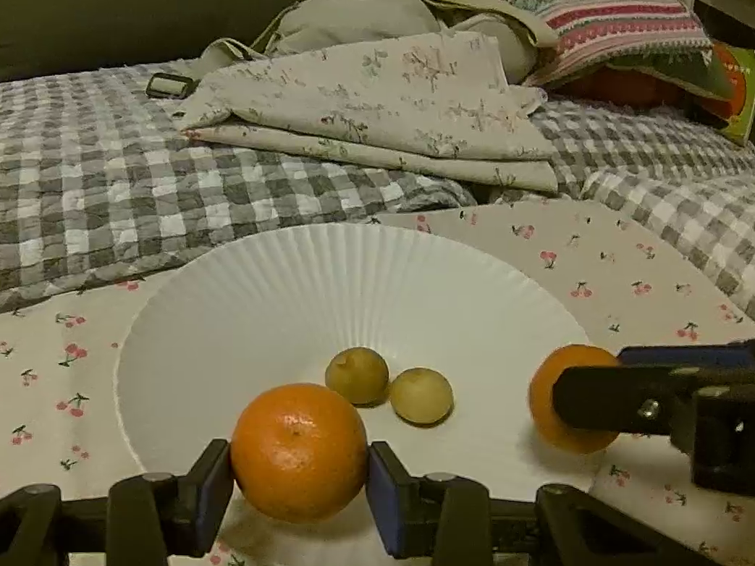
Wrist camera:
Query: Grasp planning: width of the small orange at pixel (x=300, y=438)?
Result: Something like 0.036 metres.
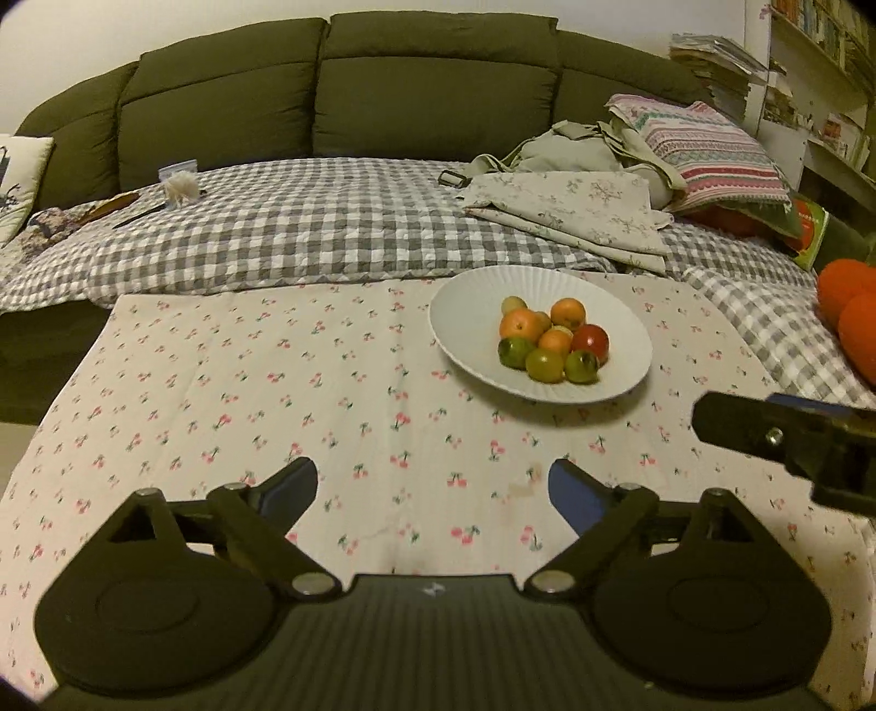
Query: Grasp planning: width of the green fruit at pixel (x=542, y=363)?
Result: Something like 0.032 metres.
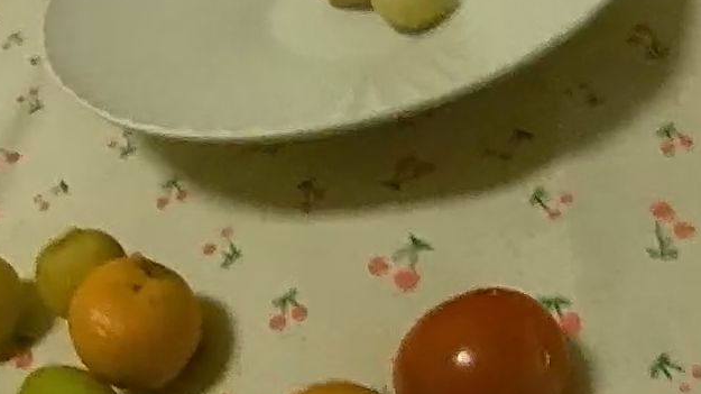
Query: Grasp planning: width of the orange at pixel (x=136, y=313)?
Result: Something like 0.035 metres.
